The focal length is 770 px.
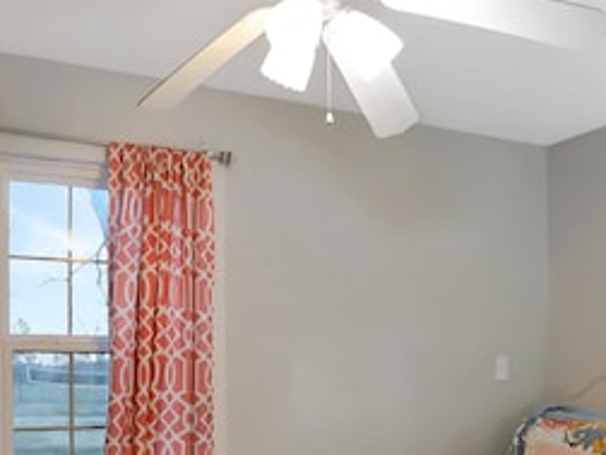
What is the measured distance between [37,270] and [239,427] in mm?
969

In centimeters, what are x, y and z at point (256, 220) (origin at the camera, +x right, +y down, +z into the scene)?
(-19, -2, 317)

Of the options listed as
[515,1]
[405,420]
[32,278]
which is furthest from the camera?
[405,420]

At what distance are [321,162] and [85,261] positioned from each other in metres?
1.06

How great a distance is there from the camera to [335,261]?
131 inches

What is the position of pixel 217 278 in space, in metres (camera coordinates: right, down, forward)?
(-0.34, 0.21, 3.05)

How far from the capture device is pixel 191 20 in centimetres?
258

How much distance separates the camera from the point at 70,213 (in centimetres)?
295

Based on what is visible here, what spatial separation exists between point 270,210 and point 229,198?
18 centimetres

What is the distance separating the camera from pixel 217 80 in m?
3.12

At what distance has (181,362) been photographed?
9.35ft

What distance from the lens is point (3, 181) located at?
2.80 metres

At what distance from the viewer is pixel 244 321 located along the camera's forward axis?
308 cm

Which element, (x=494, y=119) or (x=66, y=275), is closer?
(x=66, y=275)

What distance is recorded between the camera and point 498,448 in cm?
360

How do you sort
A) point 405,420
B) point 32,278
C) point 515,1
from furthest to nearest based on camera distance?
1. point 405,420
2. point 32,278
3. point 515,1

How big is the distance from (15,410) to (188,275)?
31.1 inches

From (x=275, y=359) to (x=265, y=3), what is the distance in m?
1.38

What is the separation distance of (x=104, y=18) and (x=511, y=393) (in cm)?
247

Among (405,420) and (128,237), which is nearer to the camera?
(128,237)

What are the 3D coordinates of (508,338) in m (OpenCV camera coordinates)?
(1.00, 0.55, 3.73)

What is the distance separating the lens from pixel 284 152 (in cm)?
327

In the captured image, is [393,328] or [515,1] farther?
[393,328]
